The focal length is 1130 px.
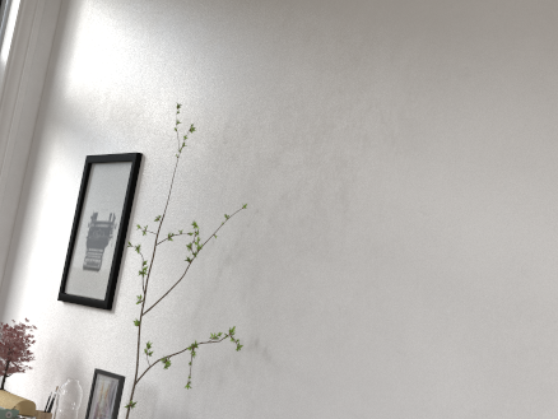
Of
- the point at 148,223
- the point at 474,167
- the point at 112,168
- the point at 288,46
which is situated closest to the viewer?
the point at 474,167

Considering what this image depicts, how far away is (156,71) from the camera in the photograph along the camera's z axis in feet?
19.5

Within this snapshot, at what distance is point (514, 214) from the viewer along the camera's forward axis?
3.54 meters

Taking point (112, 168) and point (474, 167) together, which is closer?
point (474, 167)

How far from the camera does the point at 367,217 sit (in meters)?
4.17

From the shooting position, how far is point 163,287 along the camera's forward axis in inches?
211

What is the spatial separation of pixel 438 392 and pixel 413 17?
142cm

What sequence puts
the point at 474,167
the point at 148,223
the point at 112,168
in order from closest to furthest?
the point at 474,167, the point at 148,223, the point at 112,168

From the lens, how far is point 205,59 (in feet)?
18.0

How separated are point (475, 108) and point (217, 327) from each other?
1.67 metres

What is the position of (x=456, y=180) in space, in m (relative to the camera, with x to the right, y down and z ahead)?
(0.60, -0.10, 3.80)

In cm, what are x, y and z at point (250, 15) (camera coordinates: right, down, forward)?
(-13, -89, 522)

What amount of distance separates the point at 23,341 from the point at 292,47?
7.81ft

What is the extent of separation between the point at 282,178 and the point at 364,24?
736 mm

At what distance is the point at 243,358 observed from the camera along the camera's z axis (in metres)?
4.67

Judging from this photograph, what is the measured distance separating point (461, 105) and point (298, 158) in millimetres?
966

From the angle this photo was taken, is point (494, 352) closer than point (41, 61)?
Yes

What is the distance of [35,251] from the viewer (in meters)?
6.78

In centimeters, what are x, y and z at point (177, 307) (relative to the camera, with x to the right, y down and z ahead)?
(-46, 45, 522)

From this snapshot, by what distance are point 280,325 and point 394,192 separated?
787 millimetres

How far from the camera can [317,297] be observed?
4.33 metres

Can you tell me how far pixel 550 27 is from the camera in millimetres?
3565

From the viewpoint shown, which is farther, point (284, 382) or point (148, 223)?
point (148, 223)
